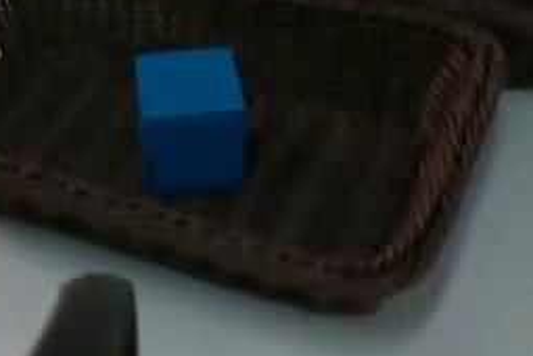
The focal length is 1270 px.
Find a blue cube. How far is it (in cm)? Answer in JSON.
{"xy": [191, 97], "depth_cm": 60.5}
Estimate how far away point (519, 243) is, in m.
0.60
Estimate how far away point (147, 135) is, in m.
0.60
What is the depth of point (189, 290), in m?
0.59
